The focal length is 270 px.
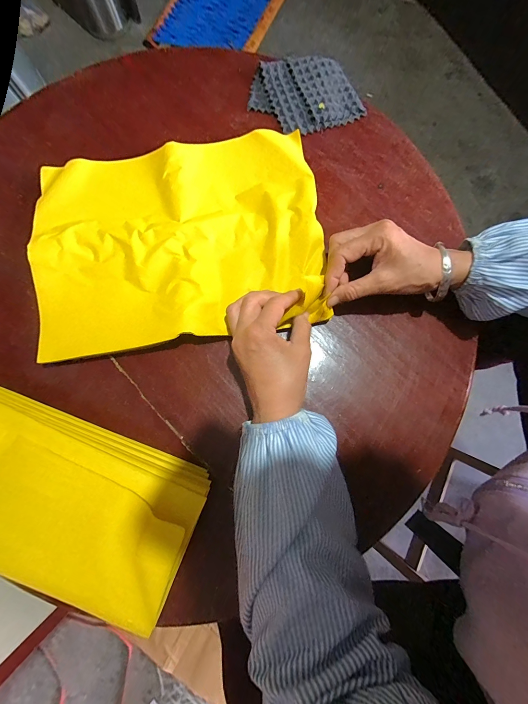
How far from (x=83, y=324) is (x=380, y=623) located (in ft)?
1.326

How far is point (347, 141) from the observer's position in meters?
0.395

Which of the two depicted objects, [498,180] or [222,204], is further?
[498,180]

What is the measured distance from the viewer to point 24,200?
0.376 m

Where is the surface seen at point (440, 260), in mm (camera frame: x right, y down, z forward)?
(185, -95, 288)

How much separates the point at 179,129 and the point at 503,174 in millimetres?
1216

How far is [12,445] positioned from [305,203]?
386 millimetres

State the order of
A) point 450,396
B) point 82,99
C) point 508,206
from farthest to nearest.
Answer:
1. point 508,206
2. point 82,99
3. point 450,396

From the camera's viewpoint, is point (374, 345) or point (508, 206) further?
point (508, 206)

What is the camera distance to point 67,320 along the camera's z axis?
0.323m

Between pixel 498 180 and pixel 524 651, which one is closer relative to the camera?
pixel 524 651

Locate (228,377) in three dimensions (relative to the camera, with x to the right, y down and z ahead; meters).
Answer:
(-0.042, 0.030, 0.324)

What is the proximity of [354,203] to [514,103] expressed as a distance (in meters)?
1.301

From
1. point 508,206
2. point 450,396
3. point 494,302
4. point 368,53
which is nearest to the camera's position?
point 494,302

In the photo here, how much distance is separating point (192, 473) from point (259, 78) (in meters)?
0.542

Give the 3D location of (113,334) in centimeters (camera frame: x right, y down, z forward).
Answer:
(-17.4, -2.0, 31.9)

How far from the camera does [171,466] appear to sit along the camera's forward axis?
11.11 inches

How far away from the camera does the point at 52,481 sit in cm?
22.6

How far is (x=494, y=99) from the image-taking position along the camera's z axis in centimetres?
107.8

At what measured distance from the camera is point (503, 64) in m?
1.003

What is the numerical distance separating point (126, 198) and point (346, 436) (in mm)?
400

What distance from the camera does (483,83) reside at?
3.549 feet

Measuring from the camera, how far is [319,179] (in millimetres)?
381
